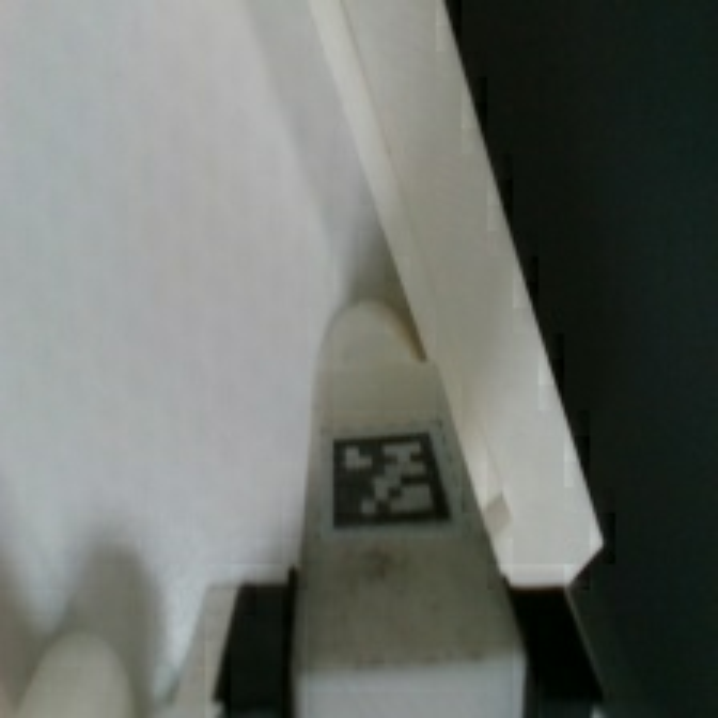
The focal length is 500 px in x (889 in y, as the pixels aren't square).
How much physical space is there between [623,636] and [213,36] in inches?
6.92

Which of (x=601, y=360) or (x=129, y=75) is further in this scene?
(x=601, y=360)

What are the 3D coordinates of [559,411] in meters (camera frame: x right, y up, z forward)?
(0.052, -0.009, 0.136)

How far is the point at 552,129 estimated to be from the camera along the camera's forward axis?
0.497ft

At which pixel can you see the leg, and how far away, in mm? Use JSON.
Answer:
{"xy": [475, 270], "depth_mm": 128}

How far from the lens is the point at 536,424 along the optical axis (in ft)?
0.447

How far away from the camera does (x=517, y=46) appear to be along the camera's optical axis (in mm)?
147

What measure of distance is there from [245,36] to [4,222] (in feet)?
0.249

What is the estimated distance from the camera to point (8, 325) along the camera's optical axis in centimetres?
15.0

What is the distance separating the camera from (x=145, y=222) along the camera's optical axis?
0.148m

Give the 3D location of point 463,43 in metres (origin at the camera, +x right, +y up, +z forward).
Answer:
(0.028, 0.050, 0.146)

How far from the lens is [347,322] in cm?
15.0

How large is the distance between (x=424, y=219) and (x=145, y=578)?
0.113 metres

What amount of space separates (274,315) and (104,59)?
6.1 centimetres

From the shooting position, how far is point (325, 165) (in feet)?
0.483

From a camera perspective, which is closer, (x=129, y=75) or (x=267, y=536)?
(x=129, y=75)

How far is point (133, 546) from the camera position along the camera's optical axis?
16.4 centimetres

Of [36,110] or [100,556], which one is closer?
[36,110]
